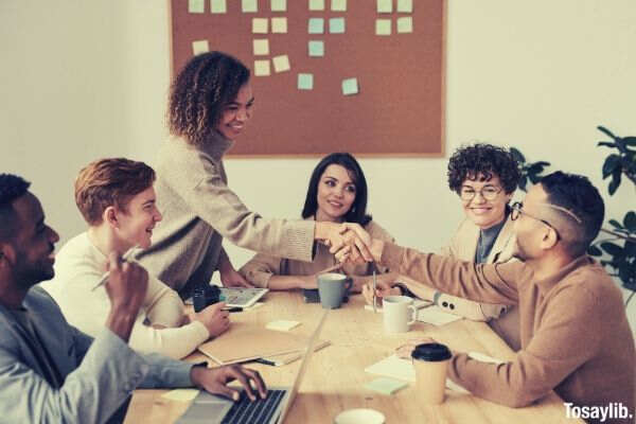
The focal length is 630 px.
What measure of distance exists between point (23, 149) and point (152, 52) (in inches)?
34.8

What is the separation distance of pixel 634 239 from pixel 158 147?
2.53 metres

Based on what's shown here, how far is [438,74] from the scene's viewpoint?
3.48 meters

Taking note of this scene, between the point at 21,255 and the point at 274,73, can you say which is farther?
the point at 274,73

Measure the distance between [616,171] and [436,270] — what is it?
1482 mm

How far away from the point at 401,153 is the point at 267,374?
2.22m

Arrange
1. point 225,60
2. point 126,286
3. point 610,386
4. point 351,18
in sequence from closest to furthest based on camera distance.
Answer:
point 126,286
point 610,386
point 225,60
point 351,18

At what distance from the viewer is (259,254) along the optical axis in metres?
2.57

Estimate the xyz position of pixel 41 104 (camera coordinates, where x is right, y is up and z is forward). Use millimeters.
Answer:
(-1510, 588, 3453)

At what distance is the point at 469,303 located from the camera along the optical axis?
1989 millimetres

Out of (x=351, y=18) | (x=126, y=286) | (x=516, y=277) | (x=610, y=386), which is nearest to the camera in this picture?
(x=126, y=286)

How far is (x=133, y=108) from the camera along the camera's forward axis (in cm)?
349

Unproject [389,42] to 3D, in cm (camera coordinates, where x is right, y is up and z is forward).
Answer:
(39, 92, 345)

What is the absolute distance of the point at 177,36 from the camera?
3.44 metres

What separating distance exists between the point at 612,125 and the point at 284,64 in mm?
1851

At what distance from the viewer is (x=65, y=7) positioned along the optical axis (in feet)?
11.1

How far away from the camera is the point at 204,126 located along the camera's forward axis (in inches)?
84.5

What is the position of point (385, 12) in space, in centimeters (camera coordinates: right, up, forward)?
(36, 108, 342)

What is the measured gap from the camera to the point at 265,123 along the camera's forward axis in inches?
138

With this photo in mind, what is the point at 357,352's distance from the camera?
166cm

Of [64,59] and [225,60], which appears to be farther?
[64,59]

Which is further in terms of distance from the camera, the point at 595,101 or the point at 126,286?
the point at 595,101

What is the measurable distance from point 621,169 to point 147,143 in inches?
96.4
